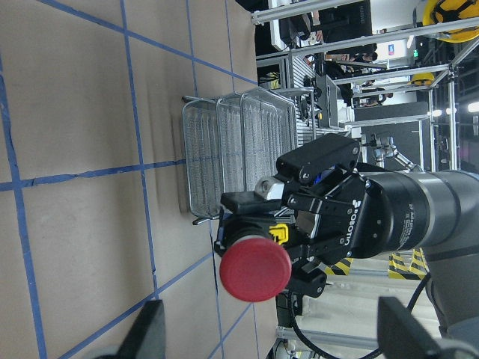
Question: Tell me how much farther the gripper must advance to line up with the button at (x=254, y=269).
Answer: ~0.055 meters

